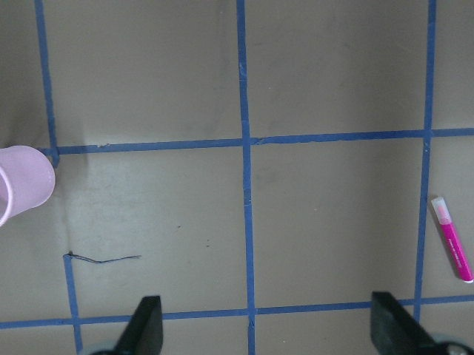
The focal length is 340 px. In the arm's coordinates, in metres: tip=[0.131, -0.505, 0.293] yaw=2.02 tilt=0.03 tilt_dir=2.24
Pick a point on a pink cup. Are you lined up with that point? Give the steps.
Pink cup: pixel (27, 171)
Where the gripper would land: (242, 197)
Gap right in the picture ≈ -0.243 m
Gap up in the picture ≈ 0.045 m
Picture right, in the arm's axes = (cos(yaw), sin(yaw)) = (cos(2.02), sin(2.02)) = (-0.434, 0.901)
Picture up, in the arm's axes = (-sin(yaw), cos(yaw)) = (-0.901, -0.434)
Move = gap right × picture right + gap up × picture up = -0.243 × (-0.434, 0.901) + 0.045 × (-0.901, -0.434) = (0.065, -0.238) m
Target = tip + move = (0.131, -0.505) + (0.065, -0.238) = (0.196, -0.743) m
Length of the move = √(0.065² + (-0.238)²) = 0.247 m
Lined up (within 0.02 m)? 0.247 ≥ 0.02, so no
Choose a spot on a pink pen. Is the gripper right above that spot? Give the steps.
Pink pen: pixel (453, 240)
Where the gripper would land: (242, 197)
Gap right in the picture ≈ 0.286 m
Gap up in the picture ≈ -0.066 m
Picture right, in the arm's axes = (cos(yaw), sin(yaw)) = (cos(2.02), sin(2.02)) = (-0.434, 0.901)
Picture up, in the arm's axes = (-sin(yaw), cos(yaw)) = (-0.901, -0.434)
Move = gap right × picture right + gap up × picture up = 0.286 × (-0.434, 0.901) + (-0.066) × (-0.901, -0.434) = (-0.065, 0.286) m
Target = tip + move = (0.131, -0.505) + (-0.065, 0.286) = (0.066, -0.219) m
Length of the move = √((-0.065)² + 0.286²) = 0.293 m
Lined up (within 0.02 m)? 0.293 ≥ 0.02, so no
